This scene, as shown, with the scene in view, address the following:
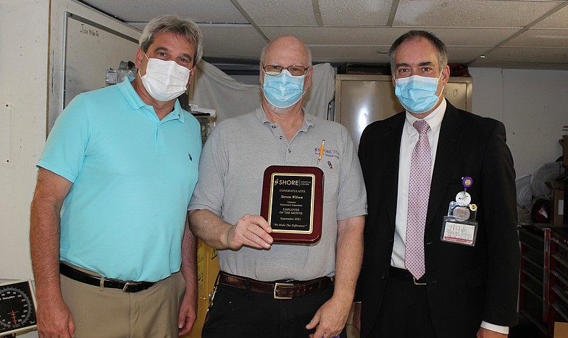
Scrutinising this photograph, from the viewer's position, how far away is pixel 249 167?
2.01 meters

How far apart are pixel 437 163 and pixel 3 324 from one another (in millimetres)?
1935

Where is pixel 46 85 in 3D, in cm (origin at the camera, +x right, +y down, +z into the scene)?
(-132, -46, 266)

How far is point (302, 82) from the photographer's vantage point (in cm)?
213

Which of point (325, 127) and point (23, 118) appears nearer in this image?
point (325, 127)

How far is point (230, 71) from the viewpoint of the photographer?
19.0 ft

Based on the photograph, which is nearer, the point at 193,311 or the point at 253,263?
the point at 253,263

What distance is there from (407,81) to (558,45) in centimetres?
262

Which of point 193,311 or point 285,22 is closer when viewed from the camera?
point 193,311

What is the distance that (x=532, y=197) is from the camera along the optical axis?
211 inches

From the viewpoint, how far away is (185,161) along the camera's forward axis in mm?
2111

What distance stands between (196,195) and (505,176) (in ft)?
4.34

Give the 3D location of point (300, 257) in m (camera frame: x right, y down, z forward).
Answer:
(0.07, 0.36, 1.98)

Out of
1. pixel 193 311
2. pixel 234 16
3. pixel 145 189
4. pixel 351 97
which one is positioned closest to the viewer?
pixel 145 189

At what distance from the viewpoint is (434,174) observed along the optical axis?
6.95ft

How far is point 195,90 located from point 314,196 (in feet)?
11.4

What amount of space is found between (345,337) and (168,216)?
95cm

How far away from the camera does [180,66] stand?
215cm

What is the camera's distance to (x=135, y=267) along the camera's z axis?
1.96 meters

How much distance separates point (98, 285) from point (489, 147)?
1.74 m

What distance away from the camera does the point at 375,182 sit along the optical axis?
7.37ft

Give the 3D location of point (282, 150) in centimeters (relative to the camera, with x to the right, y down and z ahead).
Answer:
(0, -8, 204)

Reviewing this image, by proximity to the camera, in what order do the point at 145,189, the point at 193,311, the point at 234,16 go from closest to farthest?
the point at 145,189
the point at 193,311
the point at 234,16
